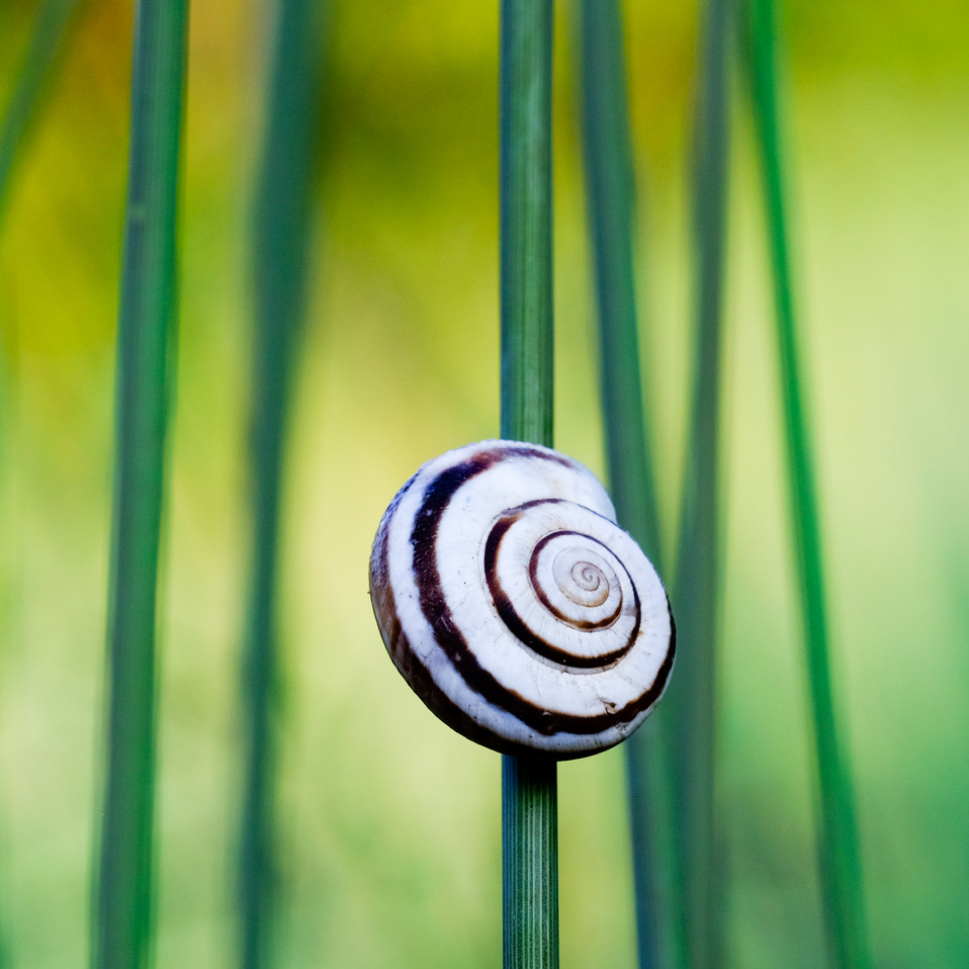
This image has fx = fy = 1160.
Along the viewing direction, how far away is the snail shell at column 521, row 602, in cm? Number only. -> 5.8
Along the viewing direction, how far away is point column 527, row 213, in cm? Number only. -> 6.3
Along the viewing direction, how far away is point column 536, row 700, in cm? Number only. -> 5.7
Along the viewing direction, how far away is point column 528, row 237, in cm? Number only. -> 6.2
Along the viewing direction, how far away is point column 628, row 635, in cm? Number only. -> 6.0
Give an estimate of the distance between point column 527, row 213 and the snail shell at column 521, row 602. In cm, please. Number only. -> 2.2
